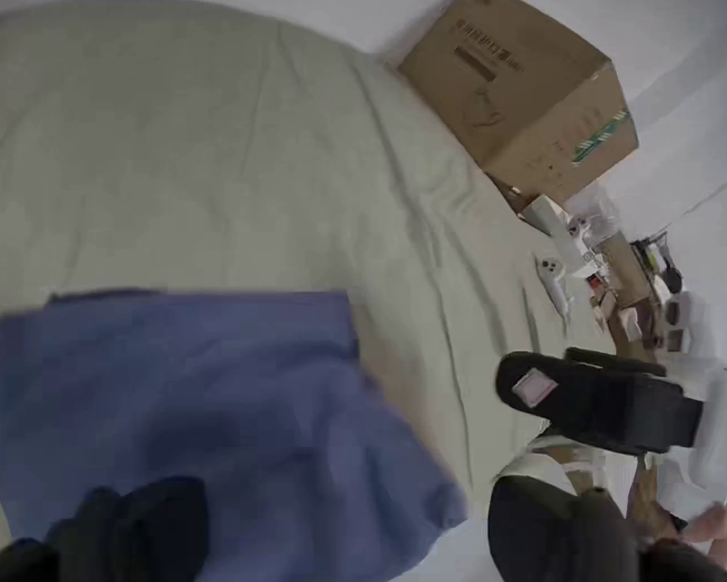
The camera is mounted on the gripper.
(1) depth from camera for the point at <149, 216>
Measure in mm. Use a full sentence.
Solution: Along the camera's viewing axis, the point at <149, 216> is 190 millimetres out.
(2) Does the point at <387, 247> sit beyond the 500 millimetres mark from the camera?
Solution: No
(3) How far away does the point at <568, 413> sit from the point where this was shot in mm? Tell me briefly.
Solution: The point at <568, 413> is at a depth of 137 millimetres.
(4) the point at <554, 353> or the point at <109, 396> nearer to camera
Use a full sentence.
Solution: Of the point at <554, 353> and the point at <109, 396>, nearest the camera position is the point at <109, 396>.
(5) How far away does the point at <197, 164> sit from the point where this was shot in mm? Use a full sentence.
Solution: Seen from the camera, the point at <197, 164> lies at a depth of 240 millimetres.
